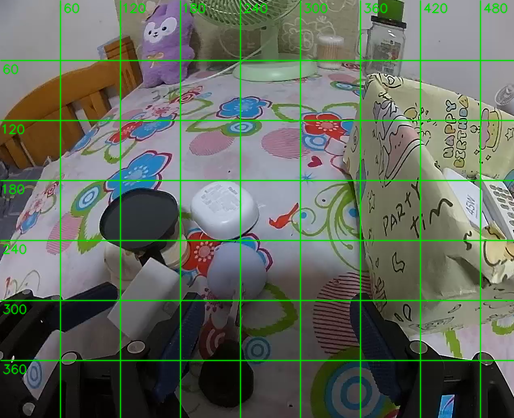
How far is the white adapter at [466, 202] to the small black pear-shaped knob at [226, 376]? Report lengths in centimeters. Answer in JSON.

{"estimate_cm": 20.3}

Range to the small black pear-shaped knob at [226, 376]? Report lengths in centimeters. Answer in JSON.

{"estimate_cm": 11.0}

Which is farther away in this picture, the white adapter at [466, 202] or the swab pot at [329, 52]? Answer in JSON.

{"estimate": "swab pot"}

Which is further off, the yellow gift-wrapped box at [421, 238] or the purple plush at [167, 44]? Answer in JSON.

{"estimate": "purple plush"}

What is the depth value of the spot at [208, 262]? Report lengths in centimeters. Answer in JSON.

{"estimate_cm": 17.2}

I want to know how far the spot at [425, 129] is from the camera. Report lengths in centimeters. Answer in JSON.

{"estimate_cm": 16.3}

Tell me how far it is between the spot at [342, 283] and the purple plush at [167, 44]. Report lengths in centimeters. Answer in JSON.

{"estimate_cm": 55.2}

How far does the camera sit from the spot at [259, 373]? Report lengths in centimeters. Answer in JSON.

{"estimate_cm": 11.7}

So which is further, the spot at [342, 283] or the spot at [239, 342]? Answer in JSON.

{"estimate": "spot at [342, 283]"}

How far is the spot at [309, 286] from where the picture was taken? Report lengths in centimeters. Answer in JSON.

{"estimate_cm": 15.1}

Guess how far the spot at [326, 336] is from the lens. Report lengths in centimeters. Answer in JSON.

{"estimate_cm": 12.7}

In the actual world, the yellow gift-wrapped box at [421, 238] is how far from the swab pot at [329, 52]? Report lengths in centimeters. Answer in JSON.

{"estimate_cm": 50.9}

